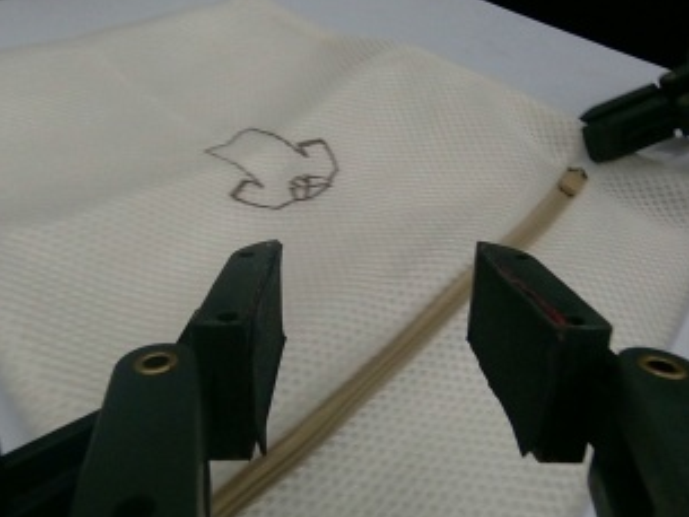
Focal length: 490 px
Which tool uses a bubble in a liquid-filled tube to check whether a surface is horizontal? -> A spirit level
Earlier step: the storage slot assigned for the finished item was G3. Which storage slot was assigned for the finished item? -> The finished item was assigned to storage slot G3.
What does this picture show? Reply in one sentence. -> Two dark gripper fingers hover over a white mesh-like fabric with a dark line drawing and a long tan strip on it, while part of another dark gripper shows at the upper right.
Find the distance between the point at (x=439, y=321) and the point at (x=77, y=174). Measure in inches. Roughly is fine. -> 7 inches.
Say the depth of the point at (x=77, y=174). Measure in inches. Roughly is fine. -> 9 inches.
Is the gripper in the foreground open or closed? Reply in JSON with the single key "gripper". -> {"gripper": "open"}
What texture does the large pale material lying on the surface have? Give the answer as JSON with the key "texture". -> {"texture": "mesh-like, with many small holes or dimples"}
Can you tell me whether the point at (x=439, y=321) or point (x=199, y=337) is closer to the camera? -> Point (x=199, y=337).
